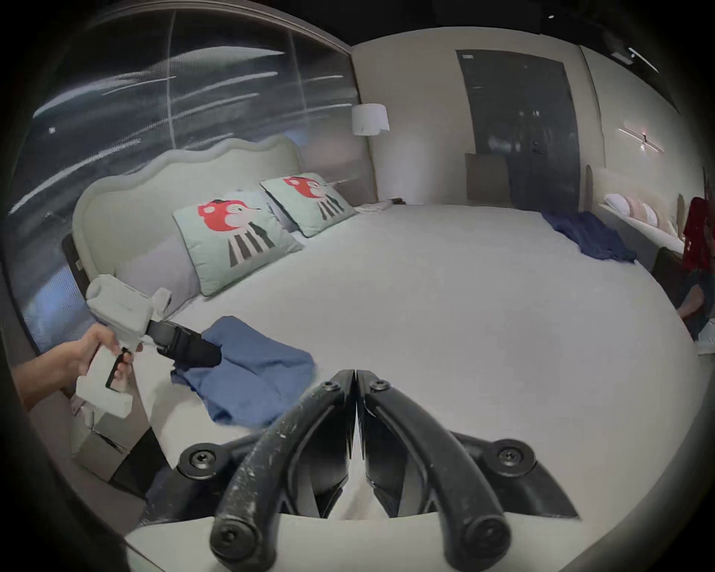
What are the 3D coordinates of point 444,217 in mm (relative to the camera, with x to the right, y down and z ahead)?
(396, -312, 879)

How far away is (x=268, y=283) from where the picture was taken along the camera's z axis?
0.585 m

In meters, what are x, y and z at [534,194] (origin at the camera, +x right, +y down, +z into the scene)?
(2.185, -1.129, 1.848)

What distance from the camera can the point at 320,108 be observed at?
1.599m

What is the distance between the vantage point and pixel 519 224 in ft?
2.265

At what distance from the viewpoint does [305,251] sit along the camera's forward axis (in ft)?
2.548

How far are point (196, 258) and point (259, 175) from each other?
0.813m

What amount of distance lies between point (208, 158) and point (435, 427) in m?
1.338

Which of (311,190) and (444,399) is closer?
(444,399)

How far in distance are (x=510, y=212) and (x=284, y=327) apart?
1130 mm

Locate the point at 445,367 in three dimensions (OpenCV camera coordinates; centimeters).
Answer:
(12.1, 11.1, 26.0)

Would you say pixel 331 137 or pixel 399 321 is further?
pixel 331 137

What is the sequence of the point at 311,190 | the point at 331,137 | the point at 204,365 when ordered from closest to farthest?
the point at 204,365
the point at 311,190
the point at 331,137

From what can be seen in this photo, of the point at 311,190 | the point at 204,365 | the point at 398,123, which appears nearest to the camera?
the point at 204,365

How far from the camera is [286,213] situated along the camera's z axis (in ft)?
3.170

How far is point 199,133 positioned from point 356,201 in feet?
5.864

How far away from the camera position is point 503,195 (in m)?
1.357

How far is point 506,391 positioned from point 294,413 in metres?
0.264

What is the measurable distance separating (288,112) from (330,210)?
3.768ft

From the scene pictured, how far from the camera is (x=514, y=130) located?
5.103 ft

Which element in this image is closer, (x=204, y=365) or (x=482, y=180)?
(x=204, y=365)

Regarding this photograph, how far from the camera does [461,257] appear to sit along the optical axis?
523 millimetres

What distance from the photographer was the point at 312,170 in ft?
5.427
